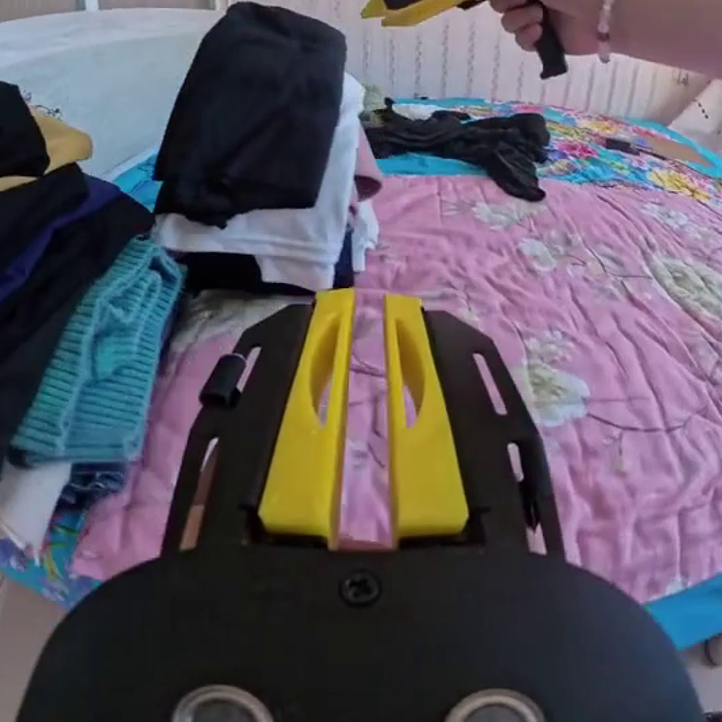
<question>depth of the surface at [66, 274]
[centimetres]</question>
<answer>The camera is 28.3 centimetres from the surface at [66, 274].</answer>
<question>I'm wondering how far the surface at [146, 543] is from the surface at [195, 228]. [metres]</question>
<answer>It comes to 0.340 metres.</answer>
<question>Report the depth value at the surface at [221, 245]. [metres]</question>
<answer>I'd estimate 0.418 metres.</answer>
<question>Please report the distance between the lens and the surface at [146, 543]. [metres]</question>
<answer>It's about 0.296 metres away.</answer>
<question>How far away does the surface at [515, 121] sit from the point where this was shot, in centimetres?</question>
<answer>89.4 centimetres from the camera.</answer>
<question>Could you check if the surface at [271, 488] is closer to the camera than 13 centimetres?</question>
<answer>yes</answer>
